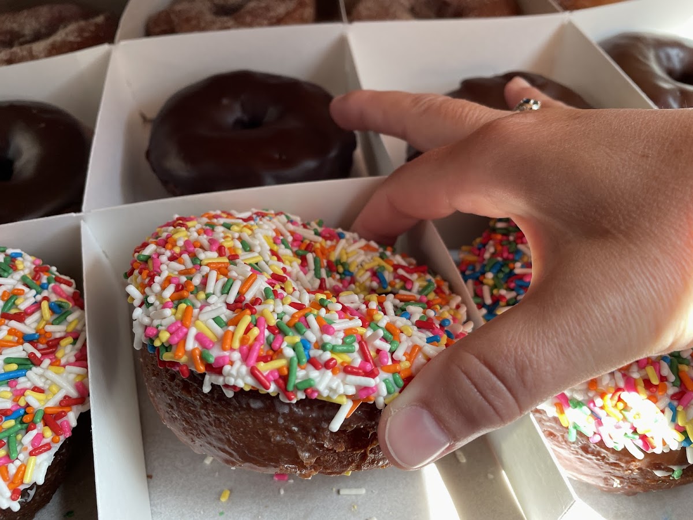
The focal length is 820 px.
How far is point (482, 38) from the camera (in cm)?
36.7
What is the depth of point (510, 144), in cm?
22.7
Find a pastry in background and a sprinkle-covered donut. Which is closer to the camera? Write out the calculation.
Pastry in background: pixel (246, 135), depth: about 30.0 cm
Sprinkle-covered donut: pixel (280, 336), depth: about 21.9 cm
Depths: 21.9 < 30.0
Answer: sprinkle-covered donut
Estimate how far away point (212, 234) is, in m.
0.25
